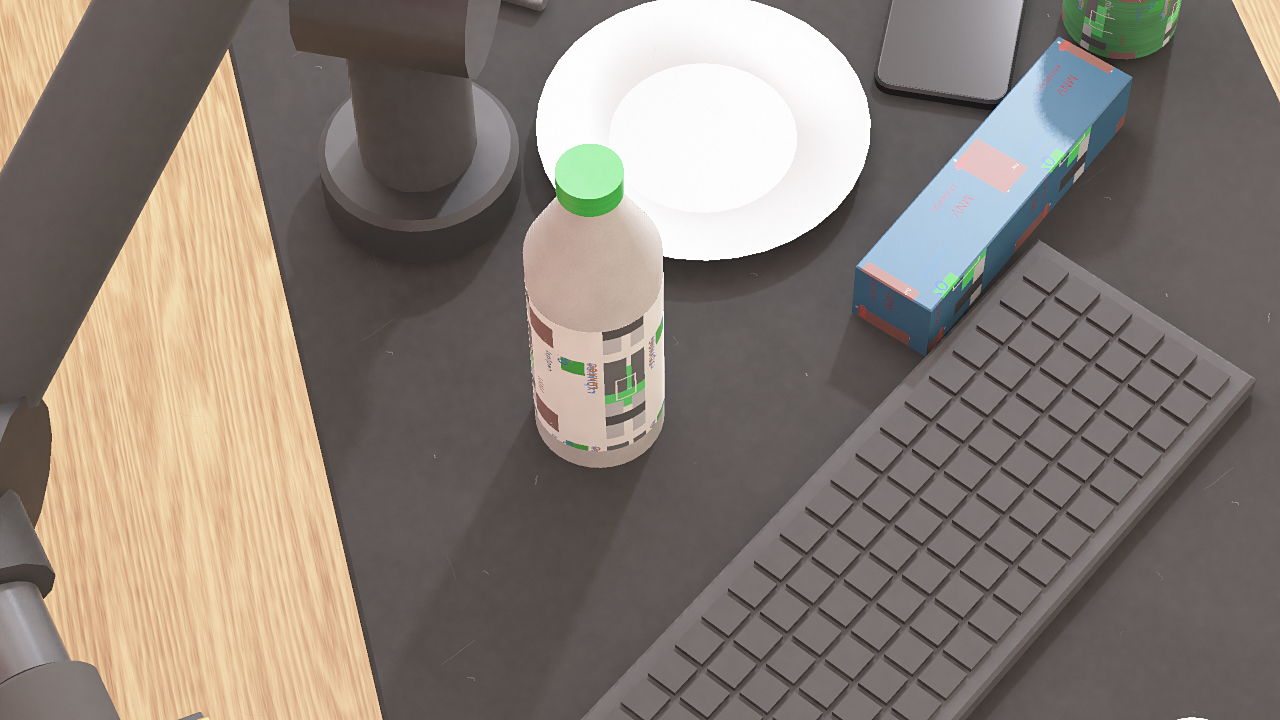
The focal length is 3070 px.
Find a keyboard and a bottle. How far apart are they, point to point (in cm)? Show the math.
Keyboard: pixel (949, 515), depth ≈ 143.5 cm
Bottle: pixel (595, 314), depth ≈ 136.0 cm
Offset in the image plane ≈ 18.8 cm
Depth offset = 143.5 - 136.0 = 7.5 cm
Distance = √(offset in the image plane² + depth offset²) = √(18.8² + 7.5²) = 20.2 cm
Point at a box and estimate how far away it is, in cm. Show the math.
Position in the image: (990, 196)
Opposite edges: (950, 159), (1033, 229)
Apparent size = √((1033 - 950)² + (229 - 159)²) = 109 px
True size ≈ 5.5 cm
Depth = focal length · true size / apparent size = 3070 · 5.5 / 109 = 154.9 cm
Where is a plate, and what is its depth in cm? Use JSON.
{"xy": [713, 121], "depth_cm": 157.8}
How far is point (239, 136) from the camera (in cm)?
249.4
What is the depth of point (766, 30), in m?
1.600
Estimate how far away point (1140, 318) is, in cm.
149.1
